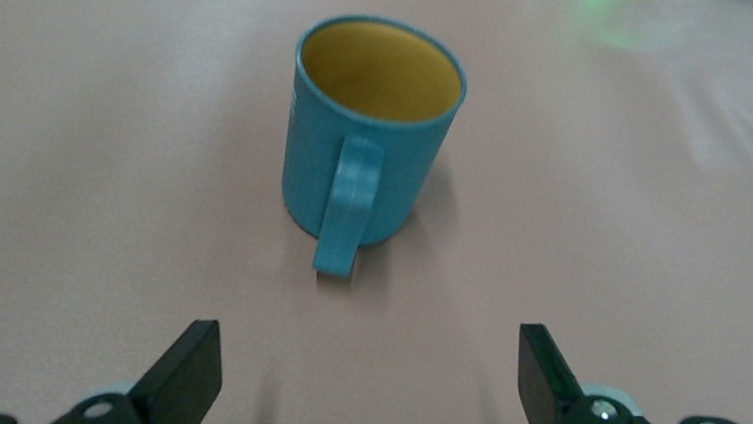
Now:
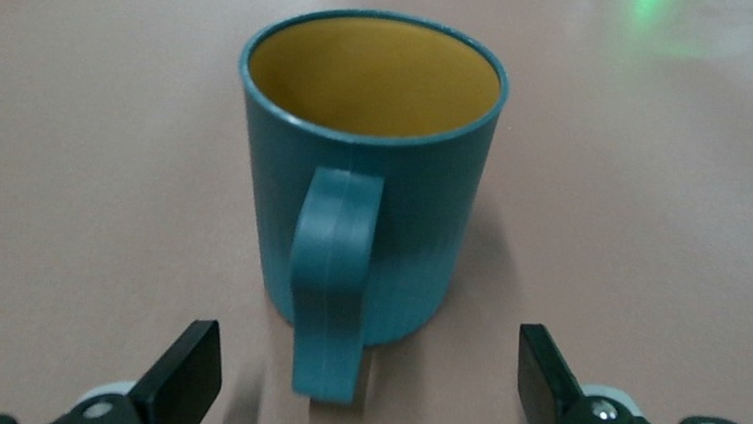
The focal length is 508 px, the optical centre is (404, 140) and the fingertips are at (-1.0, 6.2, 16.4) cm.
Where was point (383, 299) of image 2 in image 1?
[370, 217]
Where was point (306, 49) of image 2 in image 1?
[332, 41]
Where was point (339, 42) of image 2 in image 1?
[353, 37]
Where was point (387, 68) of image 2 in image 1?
[383, 59]
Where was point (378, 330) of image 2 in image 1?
[366, 237]
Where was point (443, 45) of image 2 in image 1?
[425, 49]
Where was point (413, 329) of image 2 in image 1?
[384, 238]
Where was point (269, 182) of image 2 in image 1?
[306, 139]
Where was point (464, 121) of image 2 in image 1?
[435, 112]
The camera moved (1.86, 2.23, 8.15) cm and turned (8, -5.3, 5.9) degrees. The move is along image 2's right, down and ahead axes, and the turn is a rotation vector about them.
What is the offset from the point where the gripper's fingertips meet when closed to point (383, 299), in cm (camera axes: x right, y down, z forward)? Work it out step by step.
Match in image 1: (370, 217)
Lens distortion: small
With the camera's turn undone = (370, 217) rotated by (-8, 5.3, -5.9) degrees = (429, 292)
Parallax in x = 429 - 383 = 46 px
Pixels from centre = 429 - 404 = 25 px
Depth = (focal length * move right - pixels from centre * move ahead) / parallax = (508 * 1.86 - 25 * 8.15) / 46 = (944.88 - 203.75) / 46 = 741.13 / 46 = 16.1 cm
Right of the camera = (x - centre x) * depth / focal length = (383 - 404) * 16.1 / 508 = -0.7 cm
Down from the camera = (y - centre y) * depth / focal length = (299 - 140) * 16.1 / 508 = 5.0 cm
From the fingertips = (right, down, depth) - fingertips = (-0.7, 5.0, 16.1) - (-1.0, 6.2, 16.4) = (0.3, -1.2, -0.3) cm
Would the fingertips close on that exact spot? maybe
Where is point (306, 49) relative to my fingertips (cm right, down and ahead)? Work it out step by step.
Match in image 1: (332, 41)
Lens distortion: small
With the camera's turn undone = (332, 41) rotated by (-8, 5.3, -5.9) degrees = (374, 119)
Parallax in y = 119 - 49 = 70 px
Pixels from centre = 119 - 140 = -21 px
Depth = (focal length * move down - pixels from centre * move ahead) / parallax = (508 * 2.23 - (-21) * 8.15) / 70 = (1132.84 - (-171.15)) / 70 = 1303.99 / 70 = 18.6 cm
Right of the camera = (x - centre x) * depth / focal length = (306 - 404) * 18.6 / 508 = -3.6 cm
Down from the camera = (y - centre y) * depth / focal length = (49 - 140) * 18.6 / 508 = -3.3 cm
From the fingertips = (right, down, depth) - fingertips = (-3.6, -3.3, 18.6) - (-1.0, 6.2, 16.4) = (-2.6, -9.5, 2.2) cm
Would the fingertips close on that exact spot? no
